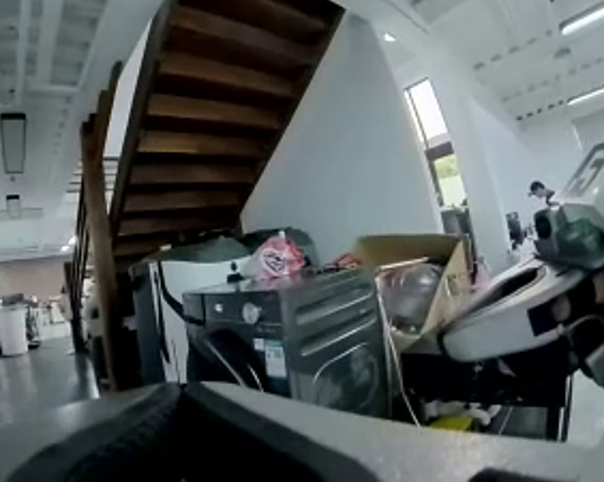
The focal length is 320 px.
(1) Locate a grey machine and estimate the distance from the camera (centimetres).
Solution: (311, 337), 99 centimetres
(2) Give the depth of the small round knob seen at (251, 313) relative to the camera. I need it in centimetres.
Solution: 98 centimetres
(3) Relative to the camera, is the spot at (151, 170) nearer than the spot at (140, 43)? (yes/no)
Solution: no
